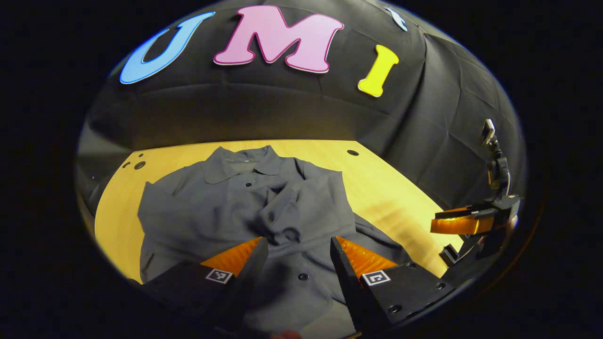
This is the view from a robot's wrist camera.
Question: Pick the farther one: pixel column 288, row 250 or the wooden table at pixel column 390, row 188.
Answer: The wooden table at pixel column 390, row 188.

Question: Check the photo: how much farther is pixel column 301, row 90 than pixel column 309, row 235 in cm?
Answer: Around 20.6 cm.

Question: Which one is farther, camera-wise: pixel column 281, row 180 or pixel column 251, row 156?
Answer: Pixel column 251, row 156.

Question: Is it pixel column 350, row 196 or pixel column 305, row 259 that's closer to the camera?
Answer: Pixel column 305, row 259.

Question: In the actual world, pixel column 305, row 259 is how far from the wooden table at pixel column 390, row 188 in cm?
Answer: Around 35.7 cm.

